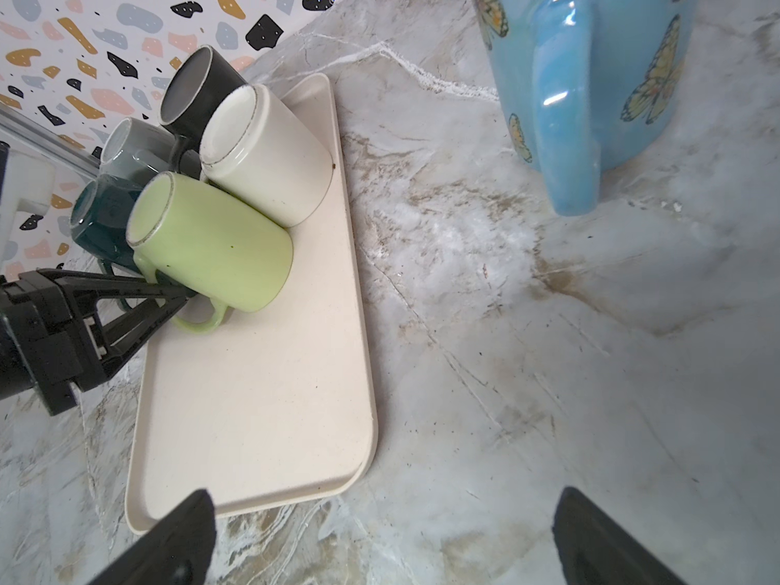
How much approach distance remains between the fingertips and the blue butterfly mug near 585,59? Roughly is fine. Answer: The blue butterfly mug near 585,59: 3 inches.
How much approach distance remains between the fingertips and the black mug near 204,81? Roughly is fine. Answer: The black mug near 204,81: 11 inches.
How much approach distance remains between the fingertips and the white mug near 263,158? Roughly is fine. Answer: The white mug near 263,158: 9 inches.
How much approach distance remains between the fingertips and the green mug near 201,238? Roughly is fine. Answer: The green mug near 201,238: 7 inches.
How much approach distance remains between the fingertips and the tray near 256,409? Roughly is fine. Answer: The tray: 6 inches.
In this wrist-cam shot, is the blue butterfly mug near 585,59 on the left or the right side of the fingers? Answer: The blue butterfly mug near 585,59? right.
left or right of the gripper, the tray? Answer: Confirmed: left.
